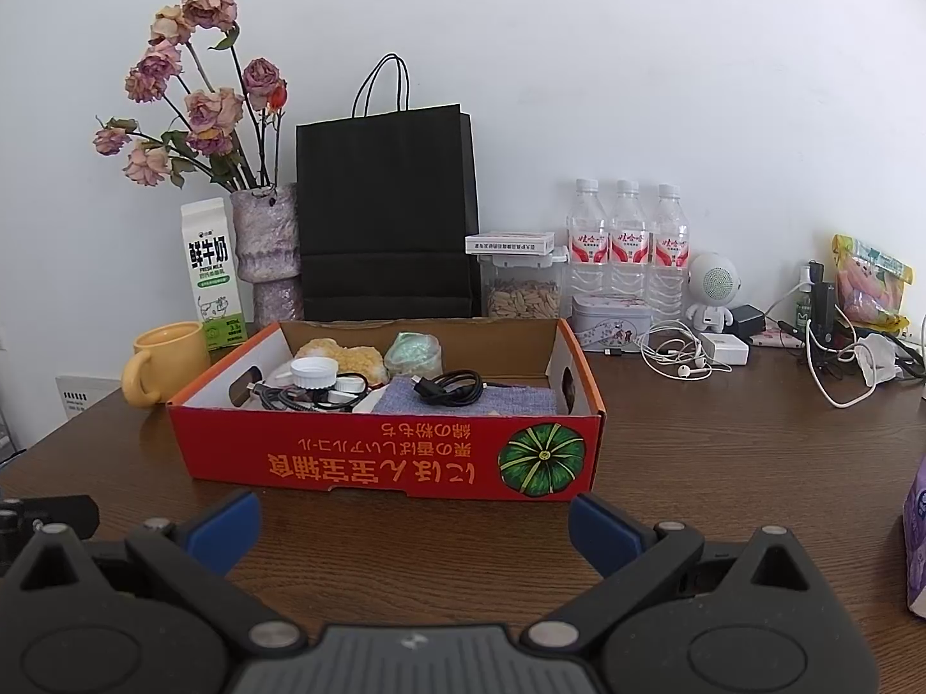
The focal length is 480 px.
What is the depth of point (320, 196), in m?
0.64
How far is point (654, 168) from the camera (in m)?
0.60
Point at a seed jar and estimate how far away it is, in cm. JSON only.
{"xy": [521, 290], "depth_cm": 61.3}
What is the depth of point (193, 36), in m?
0.66
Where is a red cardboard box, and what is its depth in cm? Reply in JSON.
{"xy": [390, 465], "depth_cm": 32.9}
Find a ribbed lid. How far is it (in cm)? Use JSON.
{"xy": [313, 374], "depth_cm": 38.7}
